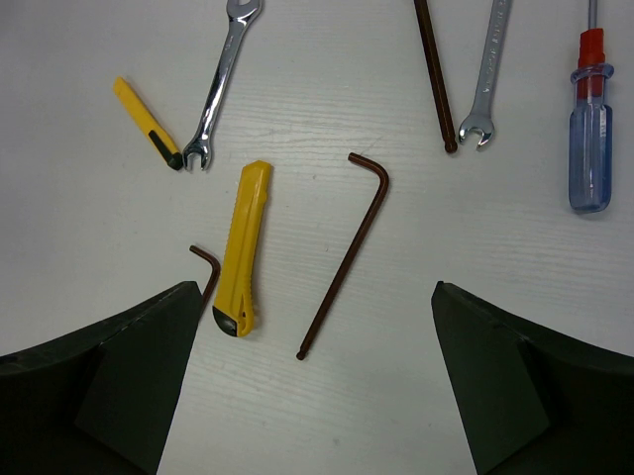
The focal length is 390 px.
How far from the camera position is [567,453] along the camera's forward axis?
6.9 centimetres

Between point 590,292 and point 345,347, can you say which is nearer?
point 590,292

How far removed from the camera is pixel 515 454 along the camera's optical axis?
0.086 m

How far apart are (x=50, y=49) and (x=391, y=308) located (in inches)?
15.35

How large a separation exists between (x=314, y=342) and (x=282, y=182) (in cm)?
11.5

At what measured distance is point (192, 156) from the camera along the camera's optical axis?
307 mm

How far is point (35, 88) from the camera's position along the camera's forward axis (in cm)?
36.8

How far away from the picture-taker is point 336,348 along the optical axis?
0.863 feet

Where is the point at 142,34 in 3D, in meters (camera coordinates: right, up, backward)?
(-0.147, 0.173, -0.331)

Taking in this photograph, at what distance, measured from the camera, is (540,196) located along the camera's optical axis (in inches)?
9.05

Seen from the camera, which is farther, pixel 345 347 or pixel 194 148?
pixel 194 148

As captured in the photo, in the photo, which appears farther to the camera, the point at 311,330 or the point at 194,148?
the point at 194,148

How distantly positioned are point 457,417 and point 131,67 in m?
0.367

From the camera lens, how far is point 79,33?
35.4cm

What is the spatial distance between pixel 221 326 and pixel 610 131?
0.875ft

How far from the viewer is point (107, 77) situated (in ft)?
1.116

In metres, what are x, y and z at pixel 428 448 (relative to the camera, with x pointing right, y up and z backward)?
(0.072, -0.133, -0.241)
